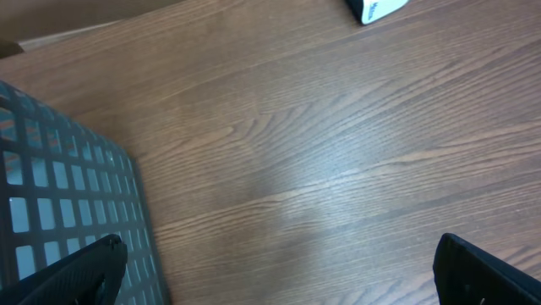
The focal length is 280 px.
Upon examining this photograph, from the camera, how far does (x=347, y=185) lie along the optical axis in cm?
40.9

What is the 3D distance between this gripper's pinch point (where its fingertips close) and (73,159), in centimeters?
27.0

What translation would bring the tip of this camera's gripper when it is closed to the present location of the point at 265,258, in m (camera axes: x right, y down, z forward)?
(-0.007, 0.121, 0.307)

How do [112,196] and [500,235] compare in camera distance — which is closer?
[112,196]

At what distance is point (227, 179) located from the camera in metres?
0.43

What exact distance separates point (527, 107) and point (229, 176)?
458 millimetres

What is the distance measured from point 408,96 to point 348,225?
219 mm

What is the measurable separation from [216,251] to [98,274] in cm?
35.5

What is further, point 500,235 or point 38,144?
point 500,235

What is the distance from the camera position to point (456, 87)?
0.42 m

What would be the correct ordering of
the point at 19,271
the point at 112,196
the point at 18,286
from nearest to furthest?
the point at 18,286
the point at 19,271
the point at 112,196

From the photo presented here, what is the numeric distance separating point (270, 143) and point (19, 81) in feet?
1.56

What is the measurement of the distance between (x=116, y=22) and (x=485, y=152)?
0.65 m

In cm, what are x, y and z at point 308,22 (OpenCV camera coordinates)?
(6.3, -21.9, 45.9)

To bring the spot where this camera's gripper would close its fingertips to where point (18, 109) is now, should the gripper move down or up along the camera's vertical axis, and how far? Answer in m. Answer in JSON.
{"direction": "up", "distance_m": 0.070}

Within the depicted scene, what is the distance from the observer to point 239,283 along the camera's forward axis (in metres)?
0.40

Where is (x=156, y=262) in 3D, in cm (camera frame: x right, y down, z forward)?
(-16.7, 15.8, 39.7)

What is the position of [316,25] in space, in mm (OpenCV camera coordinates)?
(75, -212, 457)

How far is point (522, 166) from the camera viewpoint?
1.279 feet

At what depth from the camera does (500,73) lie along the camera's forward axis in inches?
16.33

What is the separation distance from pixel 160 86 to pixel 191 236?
0.25m

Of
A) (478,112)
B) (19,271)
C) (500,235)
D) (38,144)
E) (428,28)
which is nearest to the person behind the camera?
(19,271)

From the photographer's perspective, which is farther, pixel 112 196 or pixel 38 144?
pixel 112 196

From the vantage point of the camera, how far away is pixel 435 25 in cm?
43.7

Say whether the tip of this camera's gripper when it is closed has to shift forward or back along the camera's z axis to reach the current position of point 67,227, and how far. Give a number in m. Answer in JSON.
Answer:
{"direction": "forward", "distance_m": 0.141}

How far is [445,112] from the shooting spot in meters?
0.41

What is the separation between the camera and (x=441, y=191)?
39.5 centimetres
